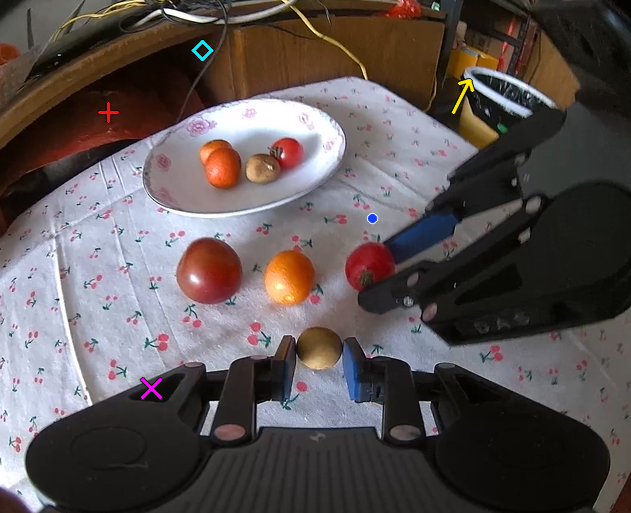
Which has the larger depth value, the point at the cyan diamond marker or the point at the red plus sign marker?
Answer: the point at the cyan diamond marker
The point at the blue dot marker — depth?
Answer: around 0.236 m
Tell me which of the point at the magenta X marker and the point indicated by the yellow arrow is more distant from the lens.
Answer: the point indicated by the yellow arrow
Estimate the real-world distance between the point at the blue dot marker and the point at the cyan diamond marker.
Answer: around 0.403 m
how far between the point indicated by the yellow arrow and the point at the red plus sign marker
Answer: around 0.635 m
